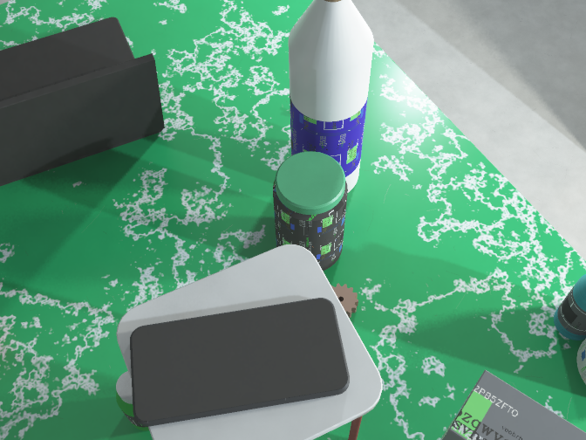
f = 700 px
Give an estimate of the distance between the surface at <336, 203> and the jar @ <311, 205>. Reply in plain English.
roughly 2.9 cm
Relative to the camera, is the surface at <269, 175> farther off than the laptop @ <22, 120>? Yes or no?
Yes.
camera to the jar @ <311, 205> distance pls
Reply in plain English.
Around 72.0 cm.
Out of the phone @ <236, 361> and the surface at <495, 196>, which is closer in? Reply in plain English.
The phone @ <236, 361>, I think.
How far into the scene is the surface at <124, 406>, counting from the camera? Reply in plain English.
Estimated at 69.2 cm.
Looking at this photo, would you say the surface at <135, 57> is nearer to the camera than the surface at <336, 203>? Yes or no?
No.
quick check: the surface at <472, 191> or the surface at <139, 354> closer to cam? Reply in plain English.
The nearer one is the surface at <139, 354>.
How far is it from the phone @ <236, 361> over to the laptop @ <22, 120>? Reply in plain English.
~41.3 cm
